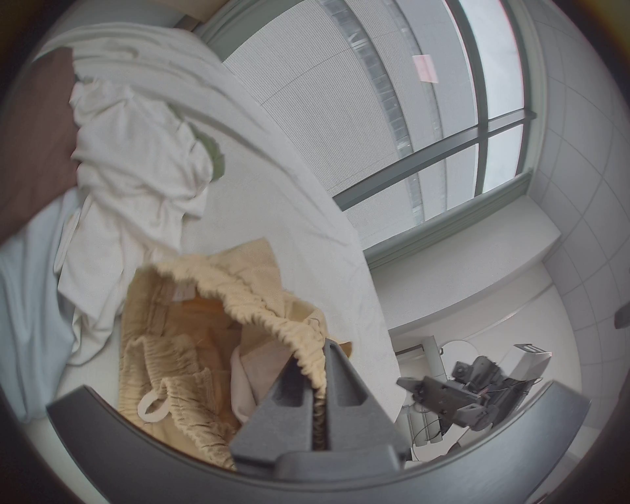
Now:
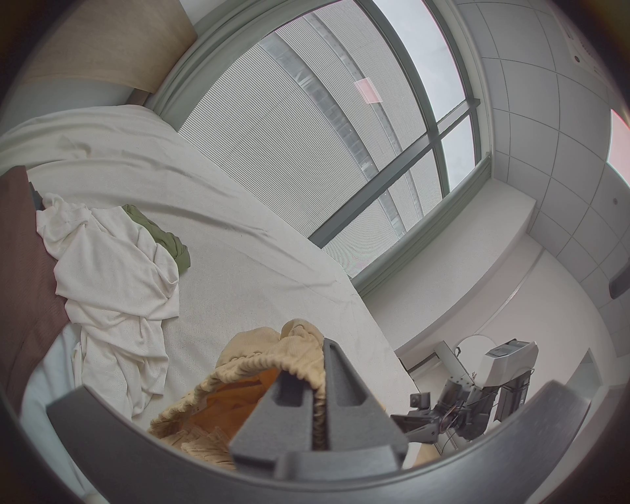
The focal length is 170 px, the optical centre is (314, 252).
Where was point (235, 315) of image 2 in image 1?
[258, 237]
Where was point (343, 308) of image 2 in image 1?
[354, 271]
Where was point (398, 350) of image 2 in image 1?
[391, 331]
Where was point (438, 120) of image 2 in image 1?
[491, 118]
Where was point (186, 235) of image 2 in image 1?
[223, 147]
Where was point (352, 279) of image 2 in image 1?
[363, 250]
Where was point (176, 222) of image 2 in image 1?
[213, 135]
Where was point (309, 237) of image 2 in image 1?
[332, 197]
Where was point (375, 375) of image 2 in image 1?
[371, 342]
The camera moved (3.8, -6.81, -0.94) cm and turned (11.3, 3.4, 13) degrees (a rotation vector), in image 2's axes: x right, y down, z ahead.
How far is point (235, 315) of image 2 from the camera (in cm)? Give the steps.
In image 1: (258, 237)
Lens distortion: too large to triangulate
Depth by eye ≈ 31.0 cm
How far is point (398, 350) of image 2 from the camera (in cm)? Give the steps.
In image 1: (391, 331)
Lens distortion: too large to triangulate
Depth by eye ≈ 170.8 cm
